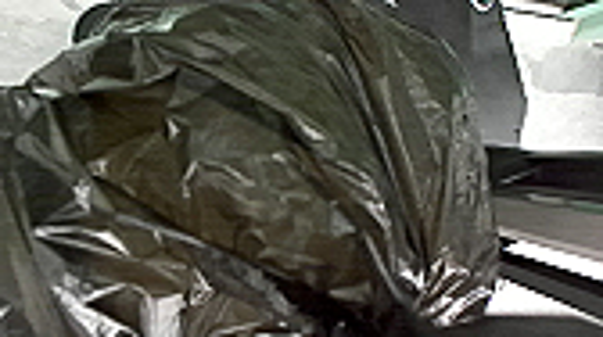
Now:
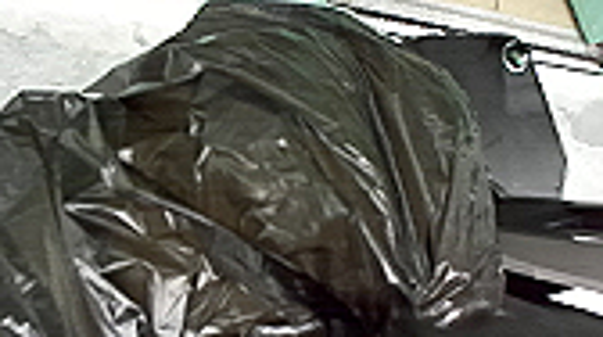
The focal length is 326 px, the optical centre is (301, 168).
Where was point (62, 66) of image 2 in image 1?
out of view
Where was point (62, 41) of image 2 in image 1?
out of view
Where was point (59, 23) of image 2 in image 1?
out of view
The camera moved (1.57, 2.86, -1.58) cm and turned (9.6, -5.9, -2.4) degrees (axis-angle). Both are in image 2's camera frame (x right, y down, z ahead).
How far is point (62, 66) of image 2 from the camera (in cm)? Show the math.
Match in image 1: out of view, so can't triangulate
Estimated depth: about 65.3 cm
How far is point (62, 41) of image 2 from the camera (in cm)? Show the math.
Match in image 1: out of view, so can't triangulate
Estimated depth: about 66.6 cm
